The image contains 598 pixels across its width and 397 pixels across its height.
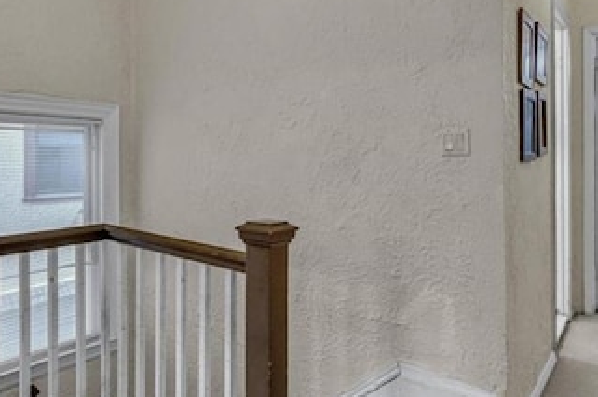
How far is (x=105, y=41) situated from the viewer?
3.01m

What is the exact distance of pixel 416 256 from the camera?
87.0 inches

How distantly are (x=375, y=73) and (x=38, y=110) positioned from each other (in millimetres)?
1822

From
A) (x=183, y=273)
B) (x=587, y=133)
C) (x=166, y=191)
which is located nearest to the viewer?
(x=183, y=273)

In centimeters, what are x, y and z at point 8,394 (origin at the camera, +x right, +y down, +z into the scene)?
(-153, 102, 264)

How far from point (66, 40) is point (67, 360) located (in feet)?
6.00

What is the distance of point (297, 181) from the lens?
2565mm

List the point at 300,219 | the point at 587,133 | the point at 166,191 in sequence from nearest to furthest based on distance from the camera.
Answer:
the point at 300,219
the point at 166,191
the point at 587,133

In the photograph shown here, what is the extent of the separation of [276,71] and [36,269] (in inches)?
72.2

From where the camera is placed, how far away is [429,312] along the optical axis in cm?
219

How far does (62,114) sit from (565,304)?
344 centimetres

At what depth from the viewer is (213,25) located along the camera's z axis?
111 inches

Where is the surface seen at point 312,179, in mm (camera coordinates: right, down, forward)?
(50, -99, 2507)

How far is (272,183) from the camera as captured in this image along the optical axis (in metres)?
2.66

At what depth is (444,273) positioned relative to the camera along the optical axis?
2.14m

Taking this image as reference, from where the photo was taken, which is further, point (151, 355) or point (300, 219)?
point (151, 355)

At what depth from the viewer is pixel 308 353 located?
2.63 meters

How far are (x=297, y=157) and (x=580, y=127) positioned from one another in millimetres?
2248

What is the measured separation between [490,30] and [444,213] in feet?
2.35

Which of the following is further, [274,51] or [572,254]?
[572,254]

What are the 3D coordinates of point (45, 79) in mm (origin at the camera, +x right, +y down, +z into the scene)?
(-1418, -667, 2688)

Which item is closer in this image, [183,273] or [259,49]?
[183,273]

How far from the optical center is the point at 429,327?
86.4 inches
